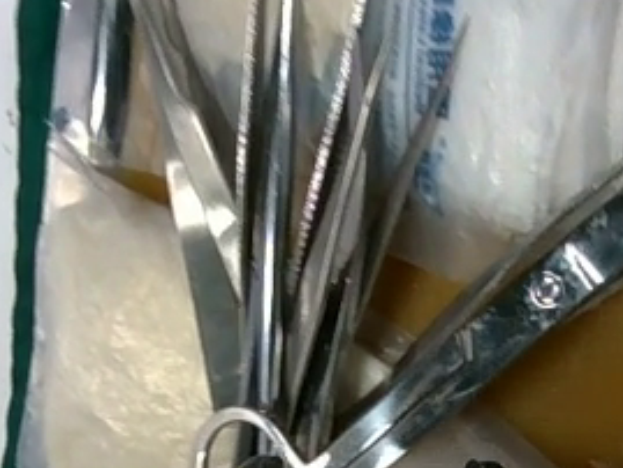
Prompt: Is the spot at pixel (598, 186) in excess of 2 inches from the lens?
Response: Yes.

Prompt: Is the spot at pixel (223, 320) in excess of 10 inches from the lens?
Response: No.

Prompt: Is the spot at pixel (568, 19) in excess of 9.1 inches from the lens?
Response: No.

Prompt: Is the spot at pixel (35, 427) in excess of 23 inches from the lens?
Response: No.

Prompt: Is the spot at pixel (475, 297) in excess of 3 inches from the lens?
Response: Yes.

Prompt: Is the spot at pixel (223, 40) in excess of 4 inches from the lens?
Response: Yes.

